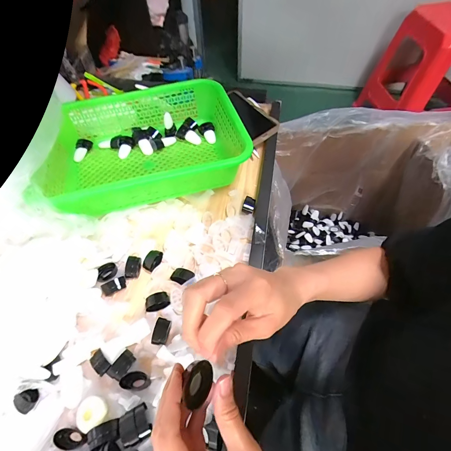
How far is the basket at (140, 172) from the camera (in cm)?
50.0
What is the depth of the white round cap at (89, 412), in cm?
31.1
